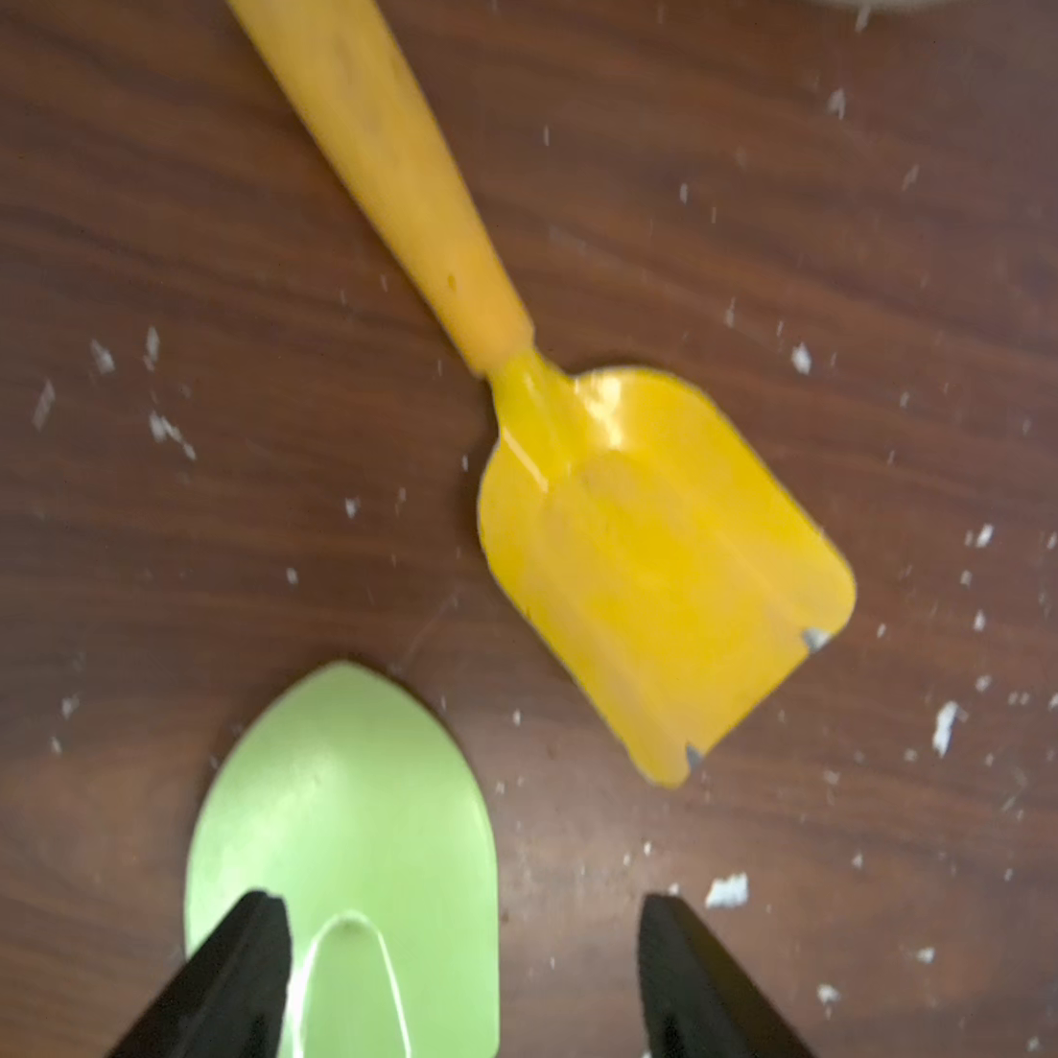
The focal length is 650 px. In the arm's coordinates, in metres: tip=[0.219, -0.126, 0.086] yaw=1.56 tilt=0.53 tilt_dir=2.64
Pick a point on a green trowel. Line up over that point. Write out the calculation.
Green trowel: at (340, 844)
Where the gripper would land: (386, 755)
Offset right in the image ≈ -0.011 m
Offset up in the image ≈ -0.020 m
Image right, in the arm's axes = (cos(yaw), sin(yaw)) = (cos(1.56), sin(1.56)) = (0.011, 1.000)
Image up, in the arm's axes = (-sin(yaw), cos(yaw)) = (-1.000, 0.011)
Move = offset right × image right + offset up × image up = -0.011 × (0.011, 1.000) + (-0.020) × (-1.000, 0.011) = (0.020, -0.011) m
New position = tip + move = (0.219, -0.126) + (0.020, -0.011) = (0.239, -0.137) m
Length of the move = √(0.020² + (-0.011)²) = 0.023 m
Lined up before the move (within 0.02 m)? 0.023 ≥ 0.02, so no
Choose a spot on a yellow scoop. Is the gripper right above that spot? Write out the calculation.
Yellow scoop: at (648, 553)
Where the gripper would land: (386, 755)
Offset right in the image ≈ 0.069 m
Offset up in the image ≈ 0.045 m
Image right, in the arm's axes = (cos(yaw), sin(yaw)) = (cos(1.56), sin(1.56)) = (0.011, 1.000)
Image up, in the arm's axes = (-sin(yaw), cos(yaw)) = (-1.000, 0.011)
Move = offset right × image right + offset up × image up = 0.069 × (0.011, 1.000) + 0.045 × (-1.000, 0.011) = (-0.044, 0.069) m
New position = tip + move = (0.219, -0.126) + (-0.044, 0.069) = (0.175, -0.057) m
Length of the move = √((-0.044)² + 0.069²) = 0.082 m
Lined up (within 0.02 m)? 0.082 ≥ 0.02, so no
